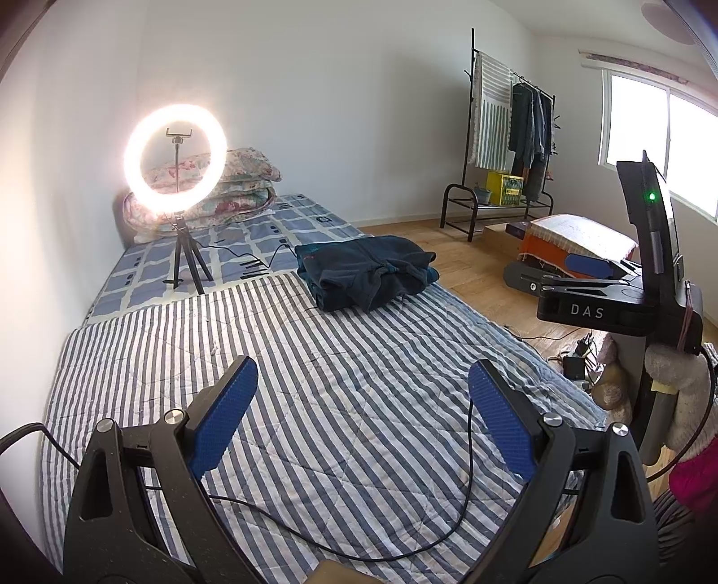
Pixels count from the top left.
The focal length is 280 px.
What distance separates point (521,199) from the camera? Answer: roughly 2411 millimetres
Compare the depth of point (574,402) and point (304,97). Which is farther? Answer: point (304,97)
From where this photo was taken, how far away is point (309,402)? Answer: roughly 387 millimetres
Point (222,213) — depth? Answer: roughly 1064 millimetres
Tell me how far it is between point (285,136) and point (304,97). Answer: roughly 308 millimetres
